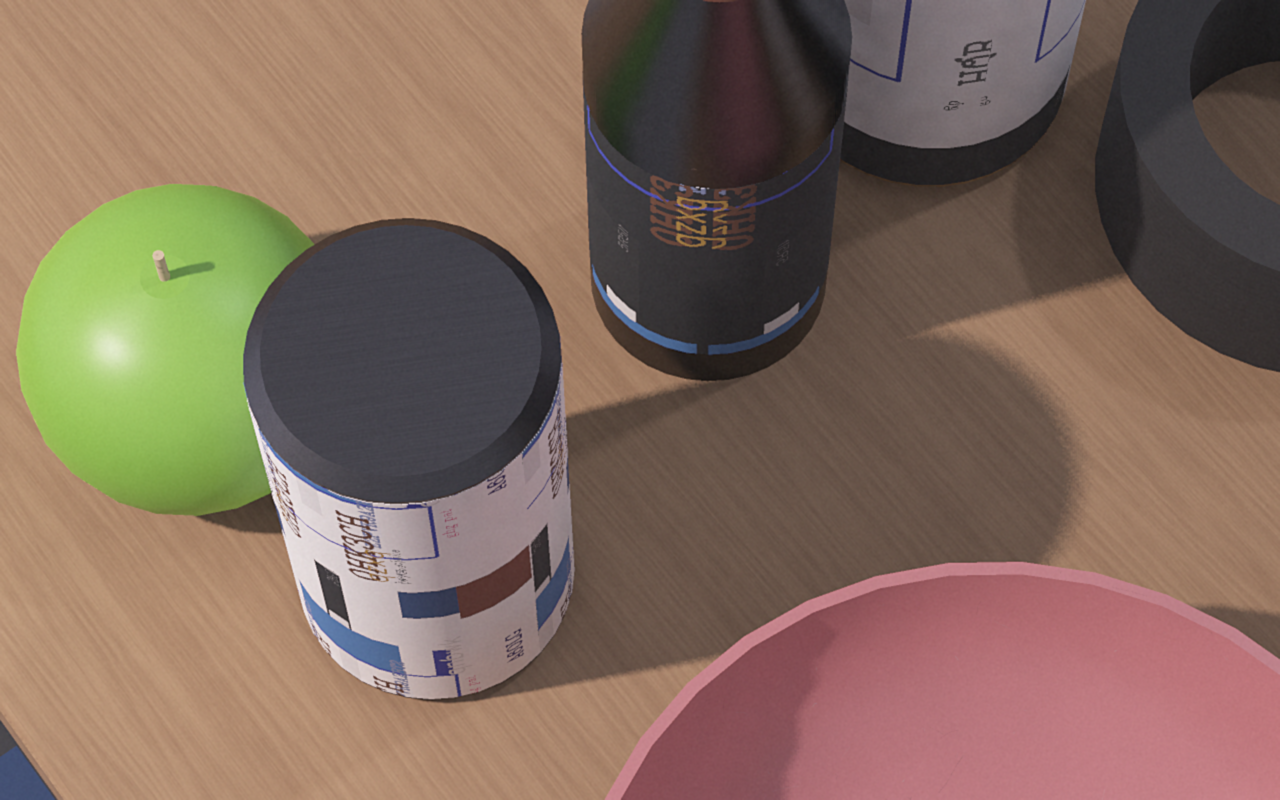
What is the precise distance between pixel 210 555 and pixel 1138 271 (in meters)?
0.24

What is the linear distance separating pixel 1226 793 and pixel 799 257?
6.21 inches

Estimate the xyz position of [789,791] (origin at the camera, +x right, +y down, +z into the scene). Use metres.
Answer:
(0.034, 0.089, 0.704)

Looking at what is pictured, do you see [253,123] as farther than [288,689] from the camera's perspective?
Yes

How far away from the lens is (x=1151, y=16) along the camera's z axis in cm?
75.7

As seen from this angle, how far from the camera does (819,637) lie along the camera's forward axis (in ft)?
2.28

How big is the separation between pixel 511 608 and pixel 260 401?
0.300 ft

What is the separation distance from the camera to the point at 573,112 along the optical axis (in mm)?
802

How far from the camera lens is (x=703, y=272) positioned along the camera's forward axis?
71.6 centimetres

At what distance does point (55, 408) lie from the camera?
70.6 centimetres

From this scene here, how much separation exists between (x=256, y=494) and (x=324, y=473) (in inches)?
4.05

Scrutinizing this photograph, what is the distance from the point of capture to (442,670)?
710 millimetres

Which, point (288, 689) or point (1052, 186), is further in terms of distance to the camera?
point (1052, 186)

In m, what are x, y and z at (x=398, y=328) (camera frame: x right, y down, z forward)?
(-0.050, -0.015, 0.637)

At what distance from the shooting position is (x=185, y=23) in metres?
0.81

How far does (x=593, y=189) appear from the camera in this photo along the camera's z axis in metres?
0.72

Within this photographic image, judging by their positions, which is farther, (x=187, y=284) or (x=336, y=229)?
(x=336, y=229)

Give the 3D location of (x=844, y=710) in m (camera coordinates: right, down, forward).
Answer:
(0.047, 0.071, 0.706)

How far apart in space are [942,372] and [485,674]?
0.14 meters

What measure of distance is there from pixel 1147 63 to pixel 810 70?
0.403 ft

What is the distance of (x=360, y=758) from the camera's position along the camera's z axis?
72.5cm
